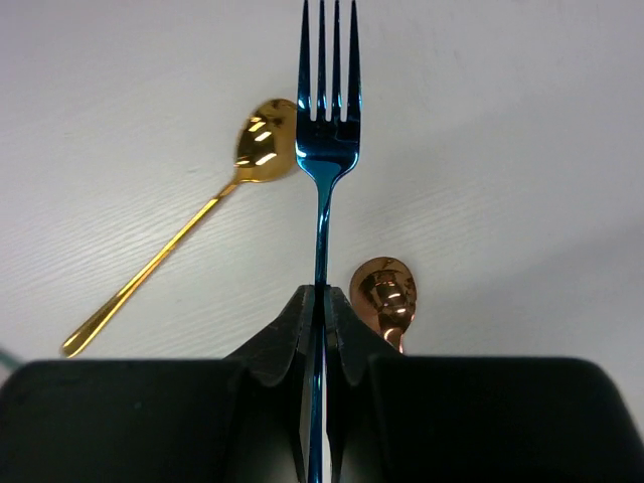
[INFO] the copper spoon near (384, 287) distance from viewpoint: 0.225 m
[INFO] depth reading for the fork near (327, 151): 0.143 m
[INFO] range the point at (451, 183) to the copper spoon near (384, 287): 0.080 m
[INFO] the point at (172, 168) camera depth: 0.250 m
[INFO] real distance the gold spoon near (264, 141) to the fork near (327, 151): 0.095 m
